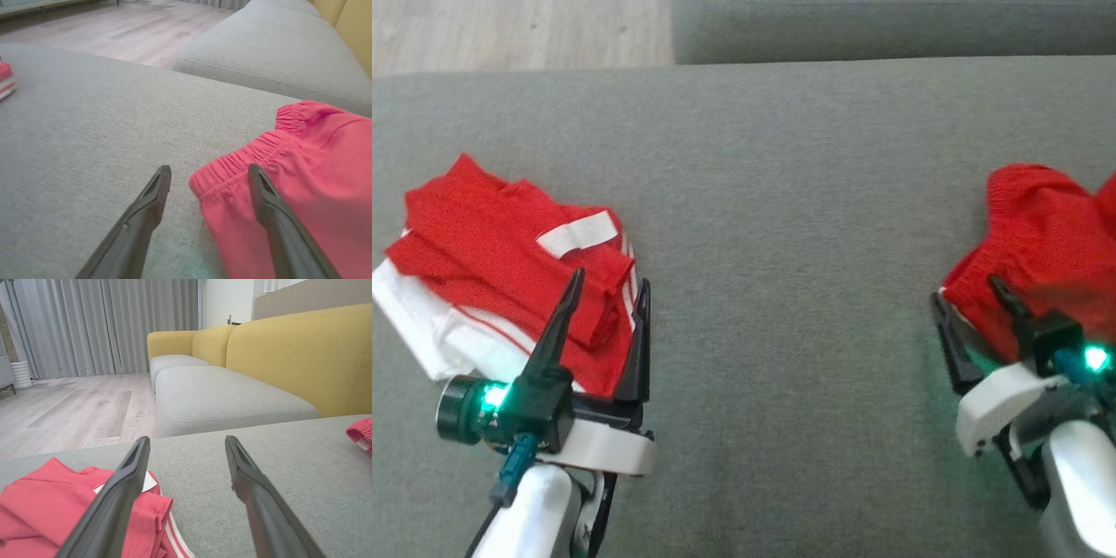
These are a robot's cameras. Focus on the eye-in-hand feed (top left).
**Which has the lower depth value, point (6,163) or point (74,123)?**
Point (6,163)

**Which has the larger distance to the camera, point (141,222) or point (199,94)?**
Point (199,94)

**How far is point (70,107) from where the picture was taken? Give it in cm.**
23.6 cm

